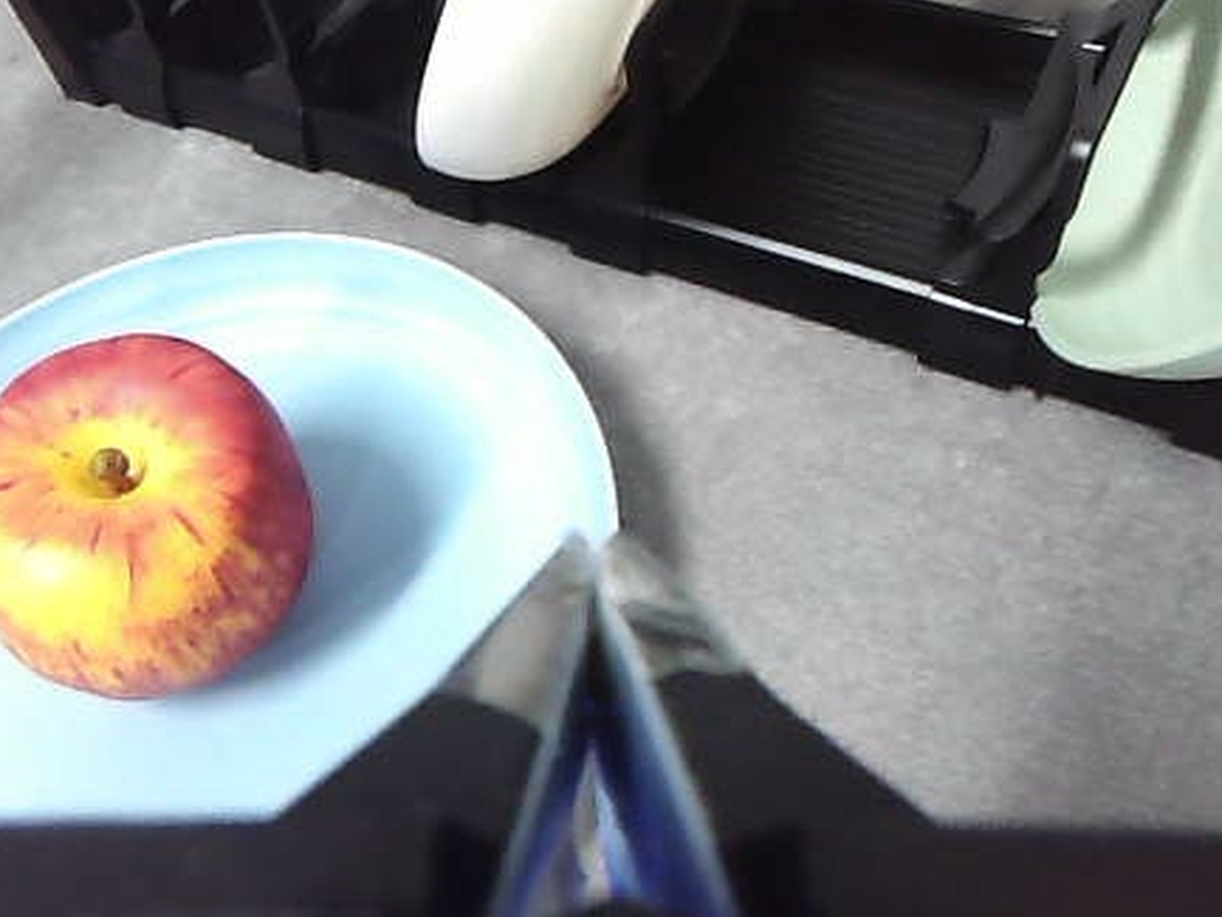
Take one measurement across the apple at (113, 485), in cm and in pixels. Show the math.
True span ~ 7.3 cm
Endpoints: (49, 356), (210, 679)
Apparent span = sqrt((210 - 49)**2 + (679 - 356)**2) = 361 px
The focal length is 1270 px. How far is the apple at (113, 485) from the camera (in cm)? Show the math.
Depth = focal length * true span / apparent span = 1270 * 7.3 / 361 = 25.7 cm
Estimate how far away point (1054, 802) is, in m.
0.249
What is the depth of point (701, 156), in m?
0.358
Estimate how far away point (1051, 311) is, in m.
0.283
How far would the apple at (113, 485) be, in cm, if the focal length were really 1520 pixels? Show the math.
Depth = focal length * true span / apparent span = 1520 * 7.3 / 361 = 30.7 cm
